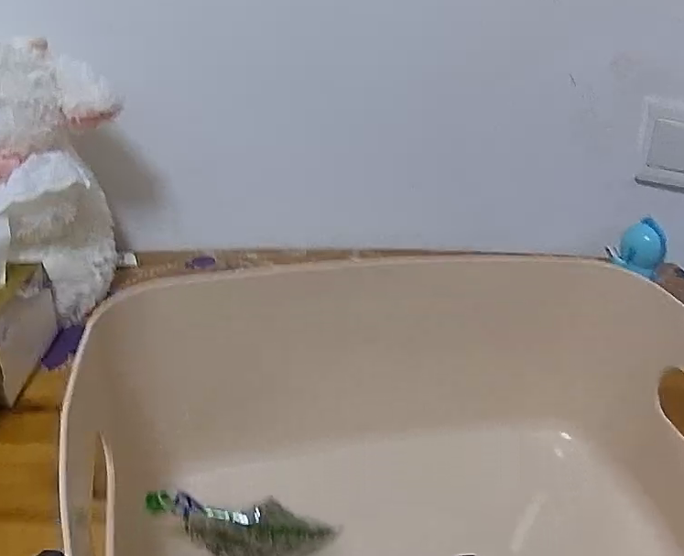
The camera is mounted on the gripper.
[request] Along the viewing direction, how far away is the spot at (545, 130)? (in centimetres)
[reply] Roughly 62.9 centimetres from the viewpoint.
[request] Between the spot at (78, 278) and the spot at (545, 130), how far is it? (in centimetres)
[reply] About 44.0 centimetres.
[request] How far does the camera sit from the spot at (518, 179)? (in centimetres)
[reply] Somewhere near 64.8 centimetres.
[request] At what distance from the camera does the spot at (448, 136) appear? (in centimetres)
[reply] Estimated at 62.0 centimetres.
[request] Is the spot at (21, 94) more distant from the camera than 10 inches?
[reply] yep
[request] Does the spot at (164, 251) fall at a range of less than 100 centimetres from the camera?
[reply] yep
